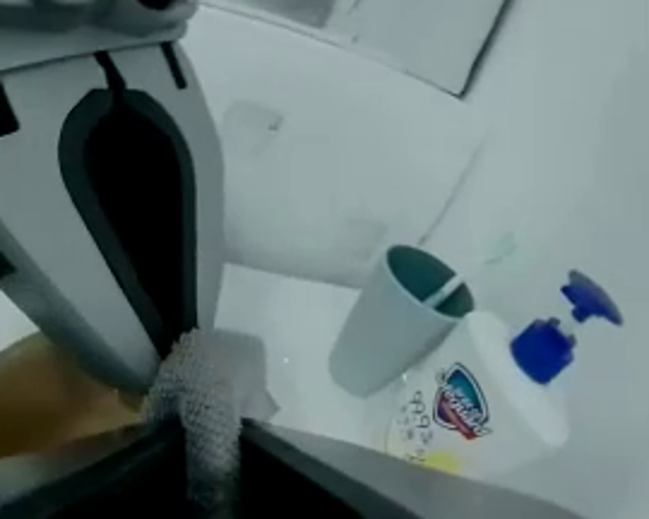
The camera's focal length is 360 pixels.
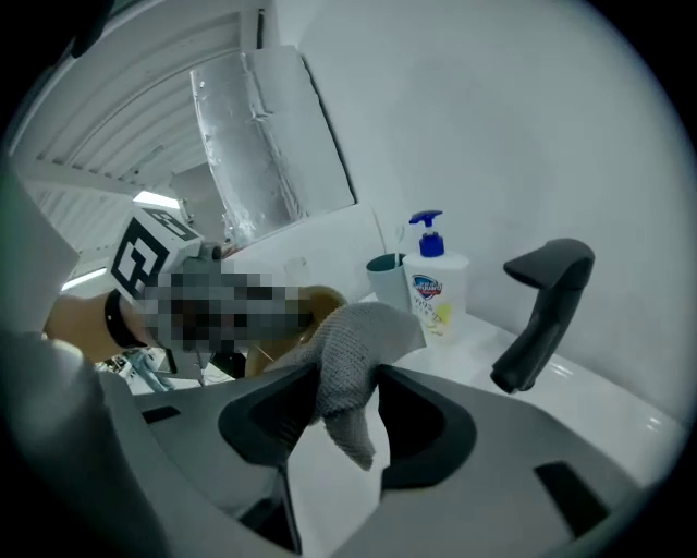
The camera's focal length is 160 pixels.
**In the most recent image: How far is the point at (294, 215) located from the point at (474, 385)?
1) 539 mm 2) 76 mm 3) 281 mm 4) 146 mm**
1)

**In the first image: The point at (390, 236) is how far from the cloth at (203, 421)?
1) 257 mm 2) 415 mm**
2)

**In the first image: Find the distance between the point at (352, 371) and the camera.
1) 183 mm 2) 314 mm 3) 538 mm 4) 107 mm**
2)

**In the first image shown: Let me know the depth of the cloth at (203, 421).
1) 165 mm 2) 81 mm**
2)

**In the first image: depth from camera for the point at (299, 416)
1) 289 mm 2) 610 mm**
1)

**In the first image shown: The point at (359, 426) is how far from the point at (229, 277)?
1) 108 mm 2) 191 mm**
2)

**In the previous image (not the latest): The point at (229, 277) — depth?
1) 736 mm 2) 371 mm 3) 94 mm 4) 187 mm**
2)

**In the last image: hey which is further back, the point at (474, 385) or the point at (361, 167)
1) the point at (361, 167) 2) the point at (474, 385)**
1)

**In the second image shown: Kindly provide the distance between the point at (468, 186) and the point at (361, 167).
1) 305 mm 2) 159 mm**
1)

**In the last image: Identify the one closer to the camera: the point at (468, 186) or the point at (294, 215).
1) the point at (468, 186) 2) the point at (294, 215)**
1)

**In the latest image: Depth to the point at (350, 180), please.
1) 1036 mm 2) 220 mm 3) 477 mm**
3)

